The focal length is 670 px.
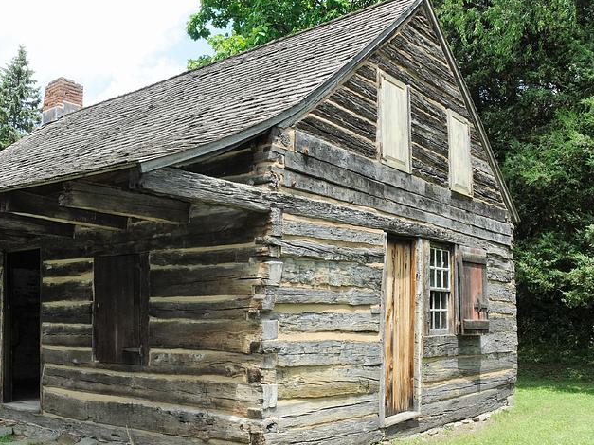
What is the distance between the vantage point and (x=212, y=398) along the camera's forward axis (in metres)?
6.67

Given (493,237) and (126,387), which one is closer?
(126,387)

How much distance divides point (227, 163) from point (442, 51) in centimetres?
533

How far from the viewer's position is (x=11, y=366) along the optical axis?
9635 mm

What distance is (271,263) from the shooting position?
656 cm

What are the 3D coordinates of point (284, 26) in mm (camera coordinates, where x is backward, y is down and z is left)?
(-23499, -6964, 441)

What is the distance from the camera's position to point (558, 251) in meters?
16.1

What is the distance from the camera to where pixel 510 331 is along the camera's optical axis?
39.0 ft

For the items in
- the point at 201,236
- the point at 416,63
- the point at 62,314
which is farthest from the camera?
the point at 416,63

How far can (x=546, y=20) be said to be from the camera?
16371 mm

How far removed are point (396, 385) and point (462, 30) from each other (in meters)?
11.4

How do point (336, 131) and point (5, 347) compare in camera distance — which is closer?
point (336, 131)

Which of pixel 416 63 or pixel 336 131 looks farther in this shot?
pixel 416 63

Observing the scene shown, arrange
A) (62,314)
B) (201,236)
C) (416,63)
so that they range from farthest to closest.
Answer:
(416,63)
(62,314)
(201,236)

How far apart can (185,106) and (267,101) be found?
6.75 ft

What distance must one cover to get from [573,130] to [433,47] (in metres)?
6.93

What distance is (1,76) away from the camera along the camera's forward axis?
1344 inches

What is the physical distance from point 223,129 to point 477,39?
12498mm

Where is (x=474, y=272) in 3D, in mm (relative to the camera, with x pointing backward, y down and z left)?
(-10457, 767, -2732)

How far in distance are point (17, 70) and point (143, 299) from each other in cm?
3114

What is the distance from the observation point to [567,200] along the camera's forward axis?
16604 millimetres

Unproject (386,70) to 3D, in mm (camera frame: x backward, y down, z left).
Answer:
(-9166, -2084, -1216)

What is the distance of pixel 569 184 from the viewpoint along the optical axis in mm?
16235
